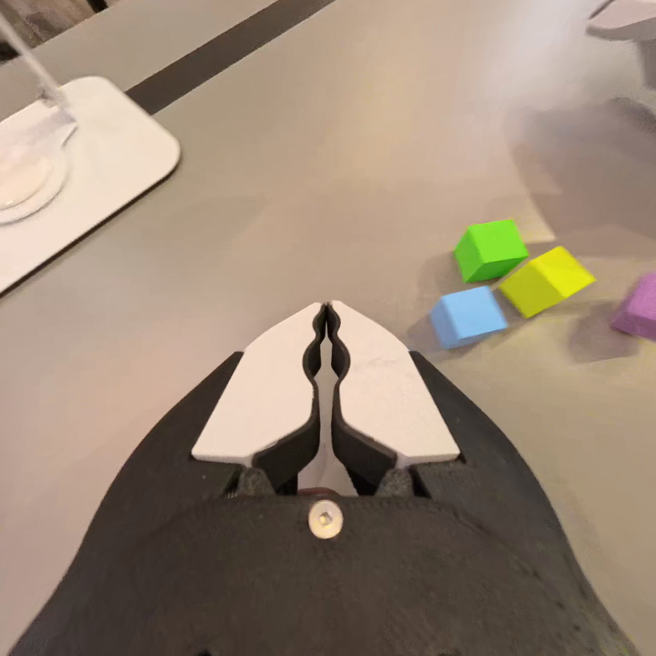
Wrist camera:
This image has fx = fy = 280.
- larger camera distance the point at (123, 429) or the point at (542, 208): The point at (542, 208)
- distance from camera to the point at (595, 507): 13.5 centimeters
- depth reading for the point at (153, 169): 21.8 centimeters
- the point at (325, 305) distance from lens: 12.6 centimeters
